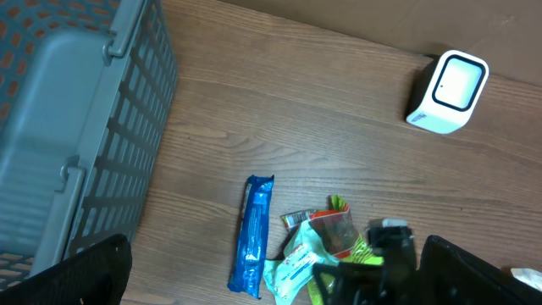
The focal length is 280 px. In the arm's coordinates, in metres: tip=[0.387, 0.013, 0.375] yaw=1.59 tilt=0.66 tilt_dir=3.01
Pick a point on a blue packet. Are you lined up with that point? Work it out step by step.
Blue packet: pixel (246, 279)
Spot straight below the gripper: (244, 216)
Gap right in the picture ≈ 0.006 m
Gap up in the picture ≈ -0.094 m
Picture right, in the arm's axes = (cos(yaw), sin(yaw)) = (cos(1.59), sin(1.59)) = (-0.019, 1.000)
Picture up, in the arm's axes = (-sin(yaw), cos(yaw)) = (-1.000, -0.019)
Move = gap right × picture right + gap up × picture up = 0.006 × (-0.019, 1.000) + (-0.094) × (-1.000, -0.019) = (0.094, 0.008) m
New position = tip + move = (0.387, 0.013) + (0.094, 0.008) = (0.481, 0.021) m
Distance to move = √(0.094² + 0.008²) = 0.094 m
Lined up (within 0.02 m)? 0.094 ≥ 0.02, so no
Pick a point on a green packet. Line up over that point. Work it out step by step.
Green packet: pixel (289, 272)
Spot straight below the gripper: (244, 216)
Gap right in the picture ≈ 0.068 m
Gap up in the picture ≈ -0.079 m
Picture right, in the arm's axes = (cos(yaw), sin(yaw)) = (cos(1.59), sin(1.59)) = (-0.019, 1.000)
Picture up, in the arm's axes = (-sin(yaw), cos(yaw)) = (-1.000, -0.019)
Move = gap right × picture right + gap up × picture up = 0.068 × (-0.019, 1.000) + (-0.079) × (-1.000, -0.019) = (0.078, 0.070) m
New position = tip + move = (0.387, 0.013) + (0.078, 0.070) = (0.465, 0.083) m
Distance to move = √(0.078² + 0.070²) = 0.105 m
Already lined up (within 0.02 m)? 0.105 ≥ 0.02, so no
